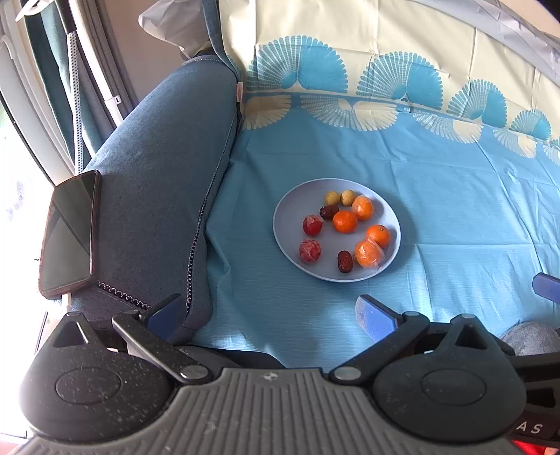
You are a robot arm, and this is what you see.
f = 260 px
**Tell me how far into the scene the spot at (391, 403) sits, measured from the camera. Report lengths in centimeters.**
Around 4.5 centimeters.

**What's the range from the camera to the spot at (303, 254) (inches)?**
Estimated at 14.2 inches.

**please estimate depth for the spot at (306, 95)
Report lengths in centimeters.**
I'd estimate 62.6 centimeters.

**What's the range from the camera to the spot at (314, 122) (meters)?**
Estimated at 0.601 meters.

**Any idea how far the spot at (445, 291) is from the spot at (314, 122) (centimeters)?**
roughly 48.3 centimeters

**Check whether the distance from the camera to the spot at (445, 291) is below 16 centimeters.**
no

